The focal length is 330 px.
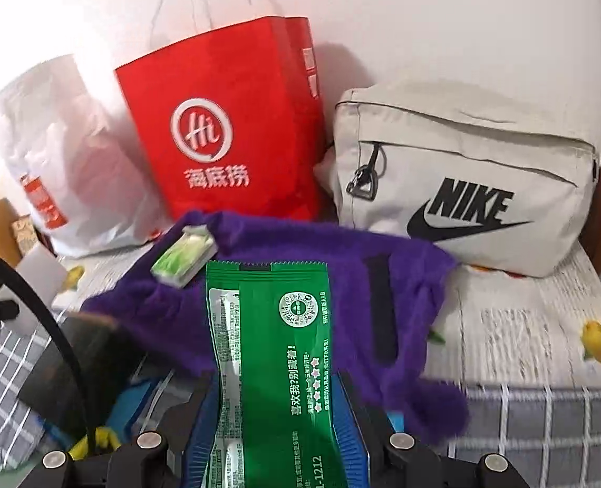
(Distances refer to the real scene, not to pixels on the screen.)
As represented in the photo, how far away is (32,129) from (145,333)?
336mm

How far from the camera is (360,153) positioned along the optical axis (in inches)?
13.79

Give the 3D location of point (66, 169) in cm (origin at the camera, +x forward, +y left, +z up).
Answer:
(34.9, 31.0, 11.6)

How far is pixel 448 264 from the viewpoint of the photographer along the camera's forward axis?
0.979 ft

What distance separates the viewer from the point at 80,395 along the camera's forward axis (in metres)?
0.205

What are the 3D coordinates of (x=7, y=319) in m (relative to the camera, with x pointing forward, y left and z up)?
(0.183, 0.245, -0.051)

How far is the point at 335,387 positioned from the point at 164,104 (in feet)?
1.241

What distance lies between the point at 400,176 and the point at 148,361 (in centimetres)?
32.2

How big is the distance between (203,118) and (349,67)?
0.210m

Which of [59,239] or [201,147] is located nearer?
[201,147]

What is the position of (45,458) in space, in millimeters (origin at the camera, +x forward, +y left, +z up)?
(49, 64, -51)

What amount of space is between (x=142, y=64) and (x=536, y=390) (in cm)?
52.8

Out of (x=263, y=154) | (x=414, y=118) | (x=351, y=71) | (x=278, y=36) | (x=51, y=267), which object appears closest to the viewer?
(x=51, y=267)

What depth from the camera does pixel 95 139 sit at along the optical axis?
0.392m

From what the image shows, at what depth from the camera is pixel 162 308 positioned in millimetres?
335

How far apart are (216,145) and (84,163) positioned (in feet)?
0.649

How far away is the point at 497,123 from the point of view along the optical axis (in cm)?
29.2

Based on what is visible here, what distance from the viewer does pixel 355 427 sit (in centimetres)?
8.0

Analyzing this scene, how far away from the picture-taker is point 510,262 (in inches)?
12.48

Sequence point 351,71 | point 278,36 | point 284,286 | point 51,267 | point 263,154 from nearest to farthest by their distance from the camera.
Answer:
point 284,286 < point 51,267 < point 278,36 < point 263,154 < point 351,71

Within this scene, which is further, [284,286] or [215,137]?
[215,137]

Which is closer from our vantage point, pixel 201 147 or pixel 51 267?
pixel 51 267

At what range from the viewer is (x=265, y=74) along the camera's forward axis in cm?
30.2
